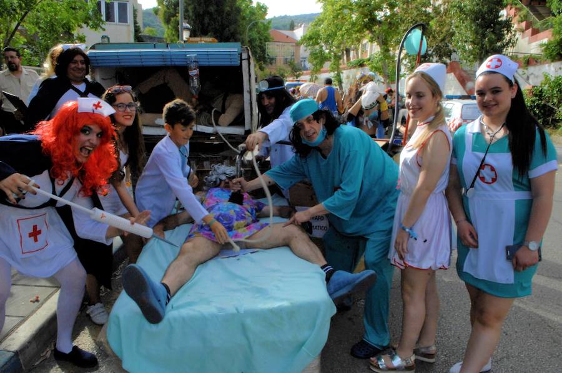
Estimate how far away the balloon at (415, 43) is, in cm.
446.1
